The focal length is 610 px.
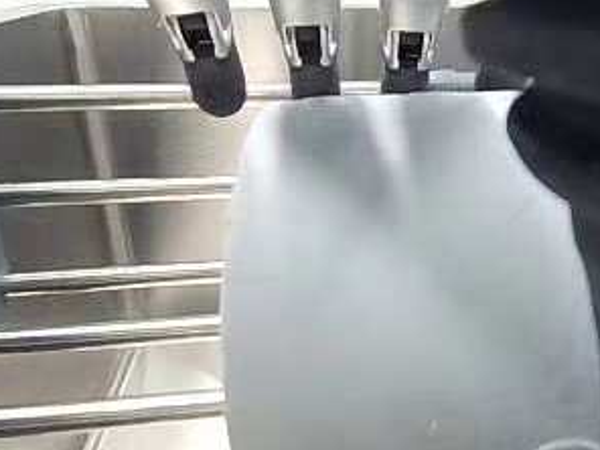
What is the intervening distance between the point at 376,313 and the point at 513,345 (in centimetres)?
2.3

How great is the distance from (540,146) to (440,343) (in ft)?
0.14

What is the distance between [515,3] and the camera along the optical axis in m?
0.06

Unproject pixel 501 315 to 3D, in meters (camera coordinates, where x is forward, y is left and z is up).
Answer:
(0.096, -0.032, -0.014)

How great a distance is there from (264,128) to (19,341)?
120mm

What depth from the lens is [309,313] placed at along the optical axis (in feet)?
0.34

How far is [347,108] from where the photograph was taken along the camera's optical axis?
0.12 meters

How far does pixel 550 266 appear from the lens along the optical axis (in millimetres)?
94

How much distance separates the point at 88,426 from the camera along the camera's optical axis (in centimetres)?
17.6

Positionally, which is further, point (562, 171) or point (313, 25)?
point (313, 25)

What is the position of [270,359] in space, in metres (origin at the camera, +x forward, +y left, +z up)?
(0.105, 0.004, -0.021)

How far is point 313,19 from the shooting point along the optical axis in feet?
0.50

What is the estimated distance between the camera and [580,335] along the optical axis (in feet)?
0.30

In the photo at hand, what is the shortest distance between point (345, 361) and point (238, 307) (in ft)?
0.06

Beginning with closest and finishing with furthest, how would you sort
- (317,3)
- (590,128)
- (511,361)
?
(590,128) < (511,361) < (317,3)

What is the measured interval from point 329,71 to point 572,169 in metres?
0.13

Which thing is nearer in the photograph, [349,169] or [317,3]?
[349,169]

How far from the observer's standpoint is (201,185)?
0.23m

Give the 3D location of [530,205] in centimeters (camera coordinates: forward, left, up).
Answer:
(9.5, -3.7, 0.3)

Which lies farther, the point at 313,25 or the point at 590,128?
the point at 313,25

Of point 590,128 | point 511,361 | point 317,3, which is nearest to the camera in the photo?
point 590,128

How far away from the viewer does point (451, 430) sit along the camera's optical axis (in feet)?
0.33

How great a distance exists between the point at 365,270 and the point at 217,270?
0.13 metres
